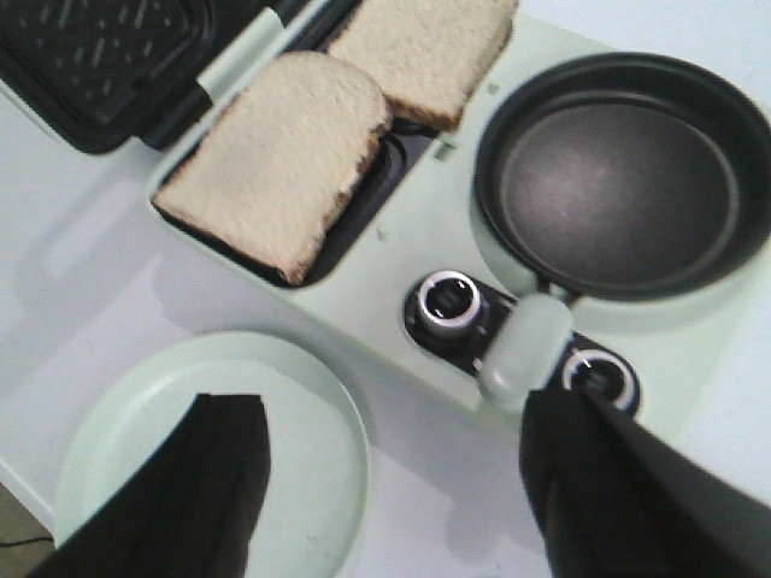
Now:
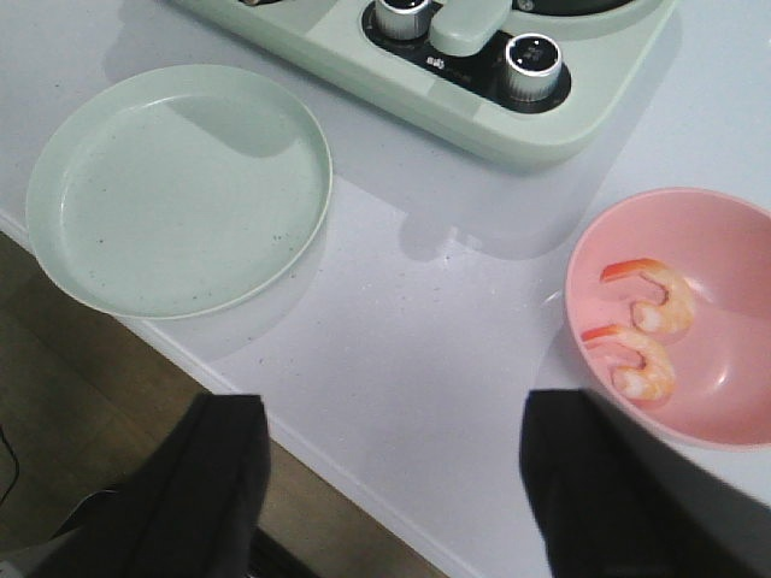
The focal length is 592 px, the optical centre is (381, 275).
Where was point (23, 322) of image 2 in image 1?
hidden
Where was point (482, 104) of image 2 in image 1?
hidden
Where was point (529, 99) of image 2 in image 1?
hidden
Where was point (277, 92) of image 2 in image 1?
[315, 364]
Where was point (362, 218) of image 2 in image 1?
[408, 513]
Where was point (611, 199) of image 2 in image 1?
hidden
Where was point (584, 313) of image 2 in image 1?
out of view
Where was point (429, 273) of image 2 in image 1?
out of view
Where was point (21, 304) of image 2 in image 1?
hidden
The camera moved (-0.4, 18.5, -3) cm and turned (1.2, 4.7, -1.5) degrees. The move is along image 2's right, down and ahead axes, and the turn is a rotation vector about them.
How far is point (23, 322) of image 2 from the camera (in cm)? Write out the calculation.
Same point in image 1: hidden, so can't triangulate
Depth: about 123.7 cm
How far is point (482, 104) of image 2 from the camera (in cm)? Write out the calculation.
Same point in image 1: hidden, so can't triangulate
Depth: about 34.2 cm
